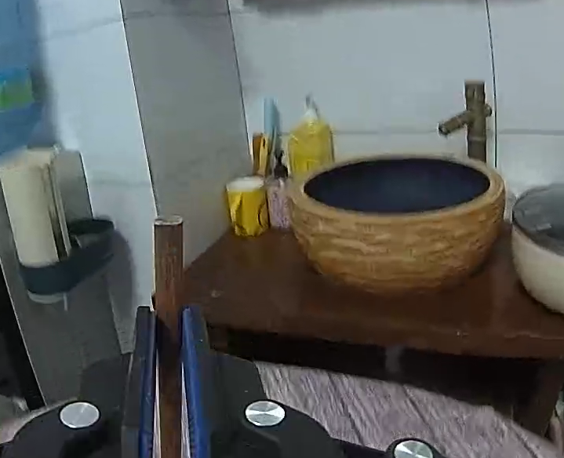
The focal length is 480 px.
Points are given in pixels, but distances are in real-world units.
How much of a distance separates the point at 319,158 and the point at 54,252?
59.7cm

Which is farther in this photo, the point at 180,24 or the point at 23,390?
the point at 180,24

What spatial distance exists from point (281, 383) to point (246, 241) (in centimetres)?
47.8

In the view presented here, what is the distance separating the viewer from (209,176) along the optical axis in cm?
99.7

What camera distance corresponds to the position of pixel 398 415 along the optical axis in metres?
0.507

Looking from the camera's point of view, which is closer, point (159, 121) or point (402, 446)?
point (402, 446)

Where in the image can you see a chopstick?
(166, 318)

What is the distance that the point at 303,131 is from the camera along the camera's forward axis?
1.037 metres

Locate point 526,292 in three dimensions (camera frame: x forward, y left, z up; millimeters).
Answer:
(702, -400, -104)

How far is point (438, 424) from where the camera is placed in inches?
19.05

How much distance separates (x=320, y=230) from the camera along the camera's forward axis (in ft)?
2.385

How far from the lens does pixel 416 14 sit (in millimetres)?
919

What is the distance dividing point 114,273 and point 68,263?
221mm

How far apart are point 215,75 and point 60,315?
59.3cm

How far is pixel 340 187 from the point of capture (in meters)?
0.939

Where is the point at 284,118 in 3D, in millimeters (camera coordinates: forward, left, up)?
(1105, -10, 256)

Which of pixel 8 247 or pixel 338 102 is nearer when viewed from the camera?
pixel 8 247

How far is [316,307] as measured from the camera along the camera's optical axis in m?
0.748
